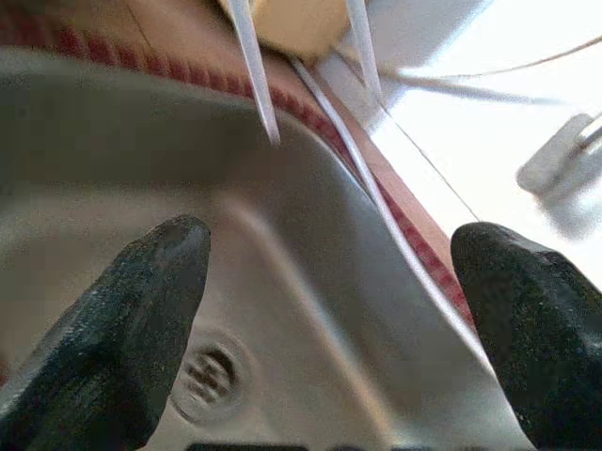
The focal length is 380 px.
Operator: How far into the scene is the drain @ (207, 372), counting from the camera?
[1] 0.176 m
[2] 0.624 m
[3] 0.331 m
[4] 0.093 m
Robot: 3
Operator: dist the spot at (275, 73) to the drain @ (207, 372)?
[1] 0.308 m
[2] 0.193 m
[3] 0.490 m
[4] 0.781 m
Robot: 1
Operator: What's the distance from my viewpoint to the spot at (223, 119)?
[1] 0.354 m
[2] 0.166 m
Robot: 1
